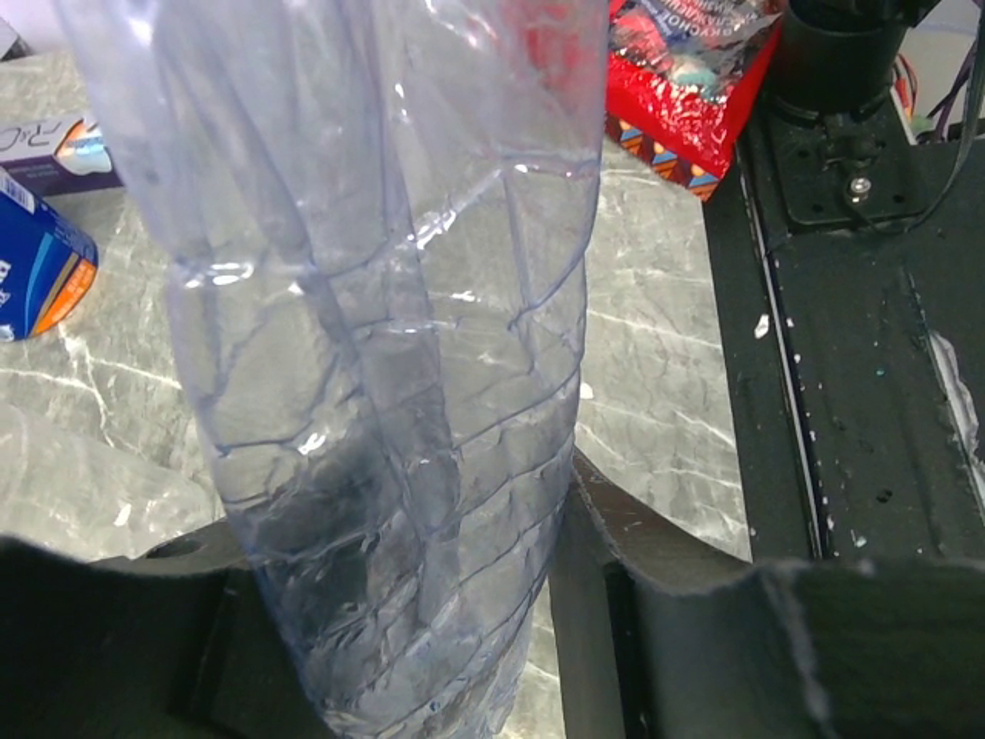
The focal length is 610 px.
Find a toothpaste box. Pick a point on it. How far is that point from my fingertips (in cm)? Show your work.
Where the fingertips would meet: pixel (466, 445), depth ≈ 14.9 cm
Toothpaste box: pixel (56, 154), depth ≈ 46.9 cm
Forward = object depth − fingertip depth = 46.9 − 14.9 = 32.0 cm
Right of the fingertips ≈ -33.6 cm
Down from the fingertips ≈ -19.0 cm
Total distance = √(forward² + right² + down²) = √(32.0² + (-33.6)² + (-19.0)²) = 50.1 cm
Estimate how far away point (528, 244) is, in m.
0.079
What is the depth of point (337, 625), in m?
0.078
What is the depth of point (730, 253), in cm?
34.2
